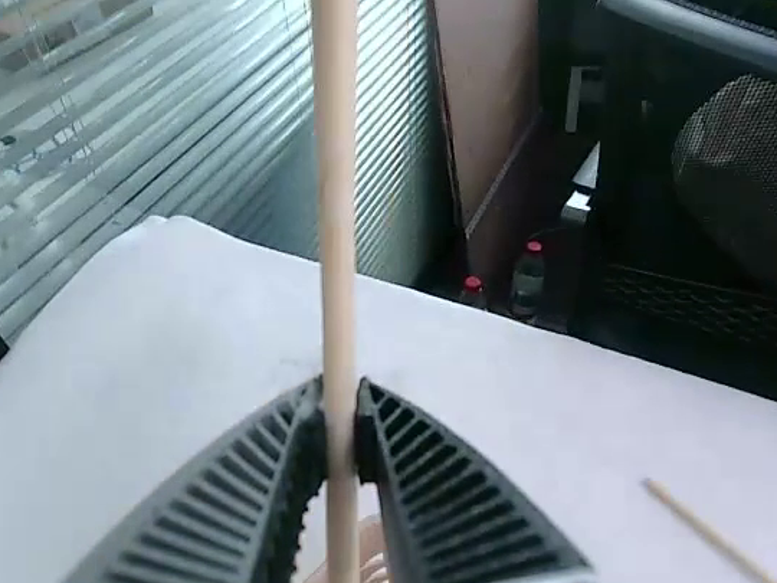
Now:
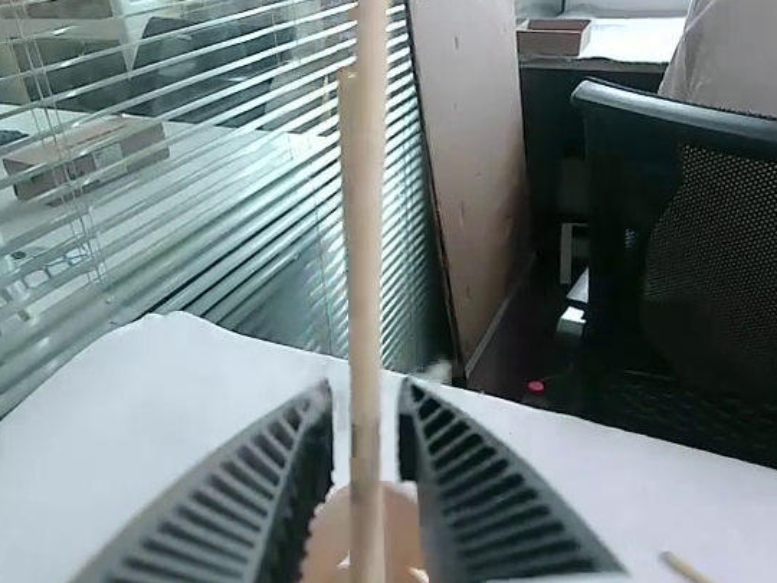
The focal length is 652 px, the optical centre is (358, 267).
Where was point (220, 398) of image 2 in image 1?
[230, 315]
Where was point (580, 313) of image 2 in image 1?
[586, 198]
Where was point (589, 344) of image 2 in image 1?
[592, 232]
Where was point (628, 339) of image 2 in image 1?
[628, 236]
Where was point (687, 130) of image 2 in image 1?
[719, 51]
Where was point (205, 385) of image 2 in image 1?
[213, 301]
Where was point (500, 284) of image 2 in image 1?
[504, 140]
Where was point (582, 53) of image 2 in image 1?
out of view
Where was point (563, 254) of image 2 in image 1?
[570, 97]
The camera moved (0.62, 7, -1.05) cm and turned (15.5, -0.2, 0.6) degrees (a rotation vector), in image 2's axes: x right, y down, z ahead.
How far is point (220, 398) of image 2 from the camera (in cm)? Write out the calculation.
Match in image 1: (230, 315)
Lens distortion: small
Without the rotation = (230, 315) rotated by (-15.5, 0.2, -0.6) degrees = (226, 502)
Disparity in y = 502 − 398 = 104 px
Pixels from centre = 502 − 267 = 235 px
Depth = (focal length × move down − pixels from centre × move ahead) ÷ disparity = (652 × 7 − 235 × (-1.05)) ÷ 104 = (4564 − (-246.75)) ÷ 104 = 4810.75 ÷ 104 = 46.3 cm
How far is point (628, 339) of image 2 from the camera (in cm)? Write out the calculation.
Match in image 1: (628, 236)
Lens distortion: small
Without the rotation = (628, 236) rotated by (-15.5, 0.2, -0.6) degrees = (638, 412)
Disparity in y = 412 − 339 = 73 px
Pixels from centre = 412 − 267 = 145 px
Depth = (focal length × move down − pixels from centre × move ahead) ÷ disparity = (652 × 7 − 145 × (-1.05)) ÷ 73 = (4564 − (-152.25)) ÷ 73 = 4716.25 ÷ 73 = 64.6 cm
